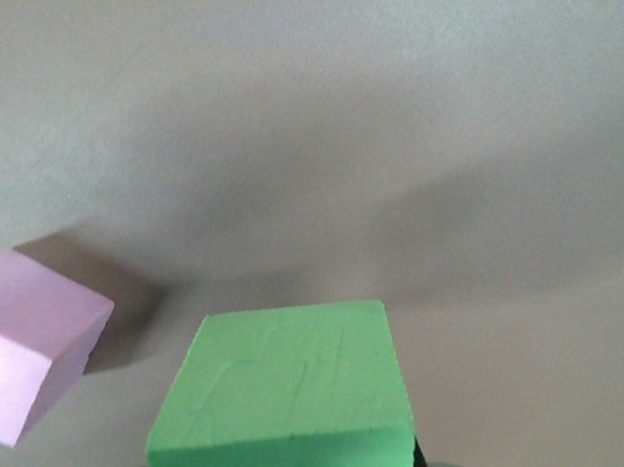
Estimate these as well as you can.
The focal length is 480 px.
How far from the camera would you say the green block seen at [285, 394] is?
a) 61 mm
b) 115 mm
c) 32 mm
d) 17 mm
b) 115 mm
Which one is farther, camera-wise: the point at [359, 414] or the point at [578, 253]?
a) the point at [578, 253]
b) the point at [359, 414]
a) the point at [578, 253]
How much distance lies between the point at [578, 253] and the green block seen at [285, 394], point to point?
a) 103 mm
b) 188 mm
b) 188 mm
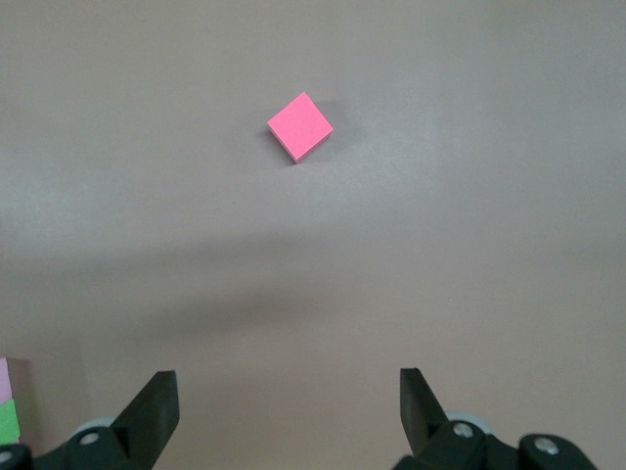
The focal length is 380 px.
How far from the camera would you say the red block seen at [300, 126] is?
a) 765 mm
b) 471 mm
b) 471 mm
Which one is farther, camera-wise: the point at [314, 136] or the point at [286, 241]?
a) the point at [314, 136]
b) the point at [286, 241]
b) the point at [286, 241]
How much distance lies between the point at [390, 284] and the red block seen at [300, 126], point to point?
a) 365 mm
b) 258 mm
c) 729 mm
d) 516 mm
b) 258 mm
